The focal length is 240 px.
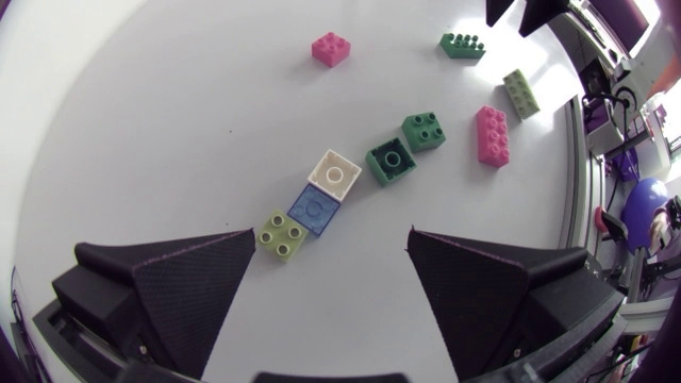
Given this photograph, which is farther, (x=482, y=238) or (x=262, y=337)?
(x=482, y=238)

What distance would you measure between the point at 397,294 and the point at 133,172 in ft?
0.986

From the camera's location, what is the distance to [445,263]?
0.076 m

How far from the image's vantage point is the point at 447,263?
0.244 feet

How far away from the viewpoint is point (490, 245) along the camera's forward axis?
62 millimetres

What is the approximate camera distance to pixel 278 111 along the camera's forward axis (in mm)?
232

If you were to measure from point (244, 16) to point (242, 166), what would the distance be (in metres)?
0.236

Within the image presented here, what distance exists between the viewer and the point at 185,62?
10.08 inches

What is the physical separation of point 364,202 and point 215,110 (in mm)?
179

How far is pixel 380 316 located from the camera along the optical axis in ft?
0.577

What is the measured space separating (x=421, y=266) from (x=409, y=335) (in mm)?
131

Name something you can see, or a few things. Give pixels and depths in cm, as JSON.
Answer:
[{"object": "blue brick", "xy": [314, 209], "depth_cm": 18.5}]

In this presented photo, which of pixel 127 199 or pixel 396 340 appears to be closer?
pixel 396 340

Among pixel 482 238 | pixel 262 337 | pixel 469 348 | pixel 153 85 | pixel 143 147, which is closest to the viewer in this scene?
pixel 469 348

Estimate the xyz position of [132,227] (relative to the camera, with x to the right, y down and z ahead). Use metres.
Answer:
(-0.211, 0.058, 0.191)

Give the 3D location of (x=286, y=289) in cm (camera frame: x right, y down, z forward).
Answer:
(-3.5, 9.7, 18.2)

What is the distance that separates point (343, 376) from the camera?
157 mm

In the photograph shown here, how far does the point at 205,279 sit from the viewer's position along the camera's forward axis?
2.65 inches
